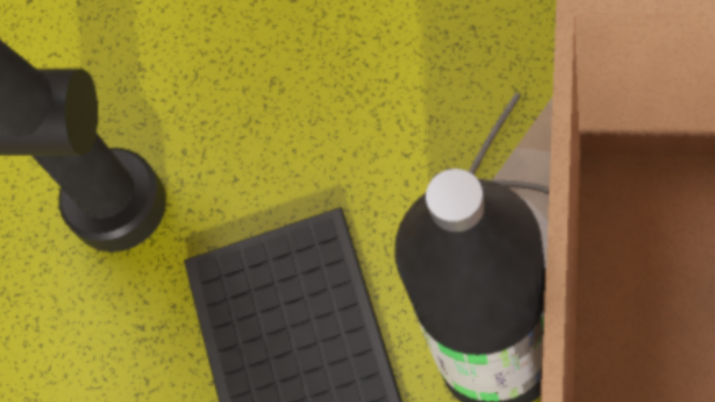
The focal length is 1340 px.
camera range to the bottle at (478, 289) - 757 mm
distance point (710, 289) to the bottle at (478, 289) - 302 mm
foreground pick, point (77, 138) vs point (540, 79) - Point (77, 138)
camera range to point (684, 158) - 1030 mm
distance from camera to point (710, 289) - 987 mm
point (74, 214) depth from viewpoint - 1066 mm
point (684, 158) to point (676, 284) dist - 104 mm
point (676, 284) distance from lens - 993 mm
